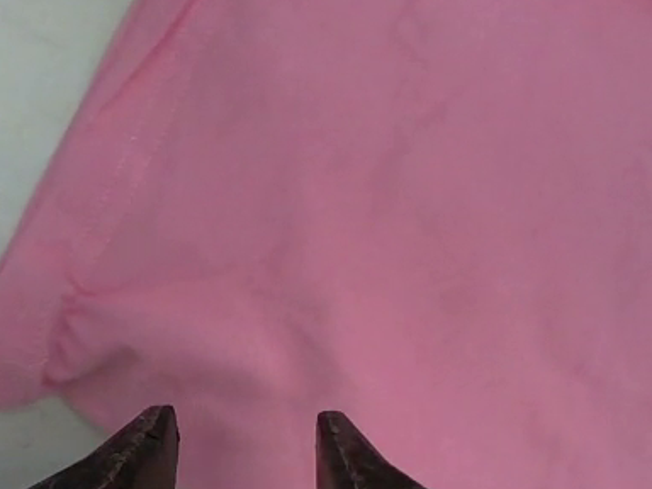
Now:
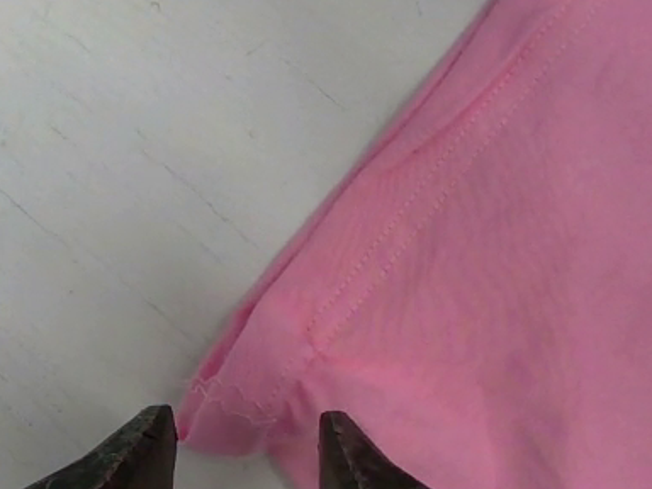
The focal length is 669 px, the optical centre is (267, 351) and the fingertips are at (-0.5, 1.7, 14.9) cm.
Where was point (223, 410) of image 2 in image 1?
out of view
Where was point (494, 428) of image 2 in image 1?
[267, 328]
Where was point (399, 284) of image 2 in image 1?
[146, 208]
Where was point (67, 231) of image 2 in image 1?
out of view
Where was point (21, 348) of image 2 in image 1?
out of view
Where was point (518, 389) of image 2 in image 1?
[279, 287]
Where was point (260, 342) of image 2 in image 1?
[19, 289]
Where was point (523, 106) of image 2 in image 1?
[224, 15]
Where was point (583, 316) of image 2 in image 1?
[322, 206]
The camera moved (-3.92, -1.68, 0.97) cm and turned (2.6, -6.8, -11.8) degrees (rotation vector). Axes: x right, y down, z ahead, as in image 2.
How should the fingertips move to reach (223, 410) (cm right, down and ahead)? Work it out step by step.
Match in image 1: out of view, so can't triangulate
Depth ≈ 17.7 cm
Right of the camera = (x - centre x) × depth / focal length = (223 - 267) × 17.7 / 669 = -1.2 cm
Down from the camera = (y - centre y) × depth / focal length = (410 - 351) × 17.7 / 669 = 1.6 cm
Offset = (right, down, depth) - fingertips = (-1.2, 1.6, 17.7) - (-0.5, 1.7, 14.9) = (-0.7, -0.1, 2.8) cm
Between the fingers? no
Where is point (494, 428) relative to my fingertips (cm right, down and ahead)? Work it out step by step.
Match in image 1: (267, 328)
Lens distortion: small
With the camera's turn undone = (267, 328) rotated by (-2.6, 6.8, 11.8) degrees = (348, 367)
Shift in x = 348 - 494 = -146 px
Pixels from centre = 348 - 267 = 81 px
Depth = (focal length × move right - pixels from centre × move ahead) / shift = (669 × (-3.92) - 81 × 0.97) / (-146) = (-2622.48 - 78.57) / (-146) = -2701.05 / (-146) = 18.5 cm
Right of the camera = (x - centre x) × depth / focal length = (494 - 267) × 18.5 / 669 = 6.3 cm
Down from the camera = (y - centre y) × depth / focal length = (428 - 351) × 18.5 / 669 = 2.1 cm
Offset = (right, down, depth) - fingertips = (6.3, 2.1, 18.5) - (-0.5, 1.7, 14.9) = (6.8, 0.4, 3.6) cm
Between the fingers? no
